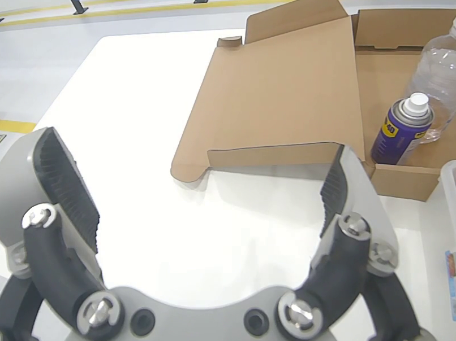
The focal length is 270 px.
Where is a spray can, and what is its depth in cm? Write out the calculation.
Pixel: (409, 116)
Edge pixels: (385, 118), (419, 140)
Size in the image = sqrt((419 - 385)^2 + (140 - 118)^2) = 40 px
Actual size: about 4.3 cm
Depth = focal length * actual size / size in the image = 270 * 4.3 / 40 = 29.0 cm
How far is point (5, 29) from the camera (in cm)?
326.3
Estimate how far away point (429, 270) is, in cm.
27.4
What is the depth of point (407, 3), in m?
1.860
